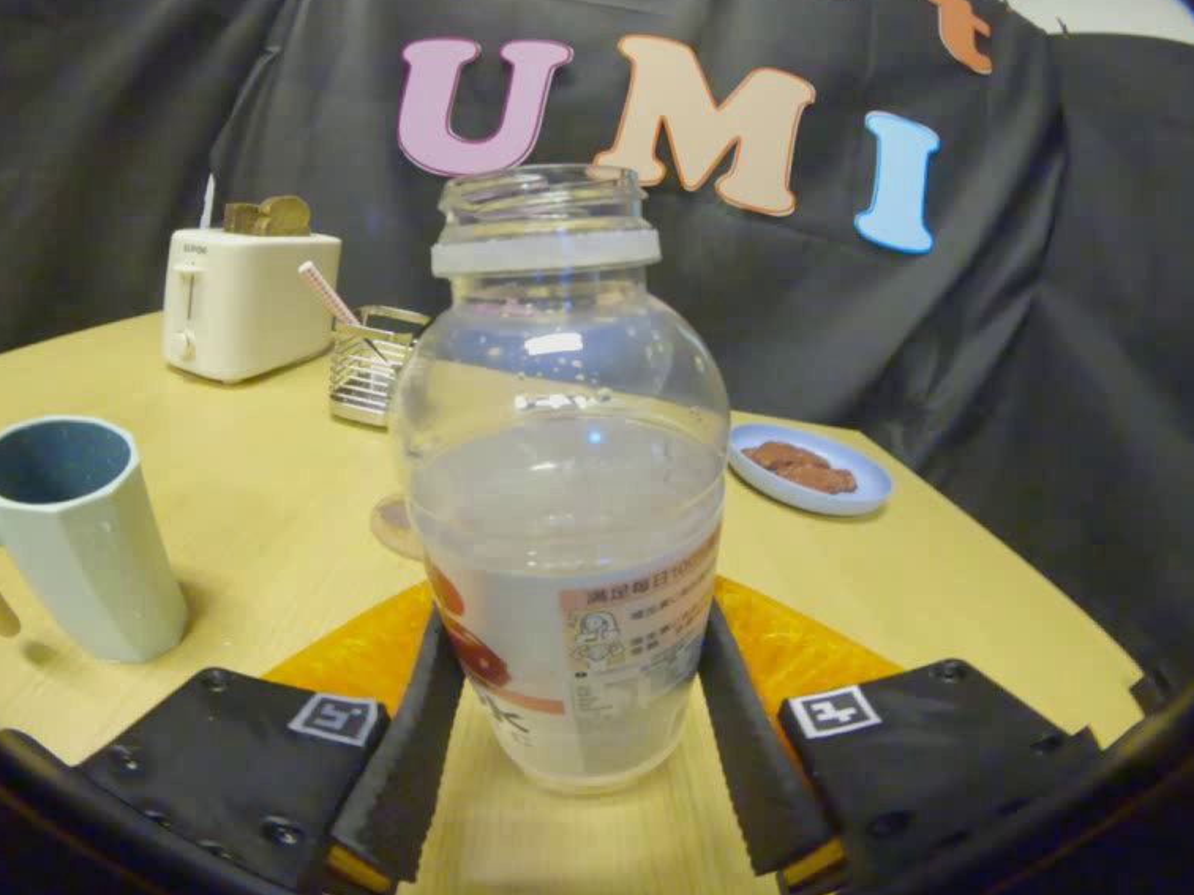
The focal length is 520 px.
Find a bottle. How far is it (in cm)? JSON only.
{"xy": [556, 396], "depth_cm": 8.3}
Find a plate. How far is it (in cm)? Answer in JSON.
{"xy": [852, 502], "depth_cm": 40.9}
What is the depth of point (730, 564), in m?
0.328
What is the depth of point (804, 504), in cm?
41.9
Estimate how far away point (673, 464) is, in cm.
8.7
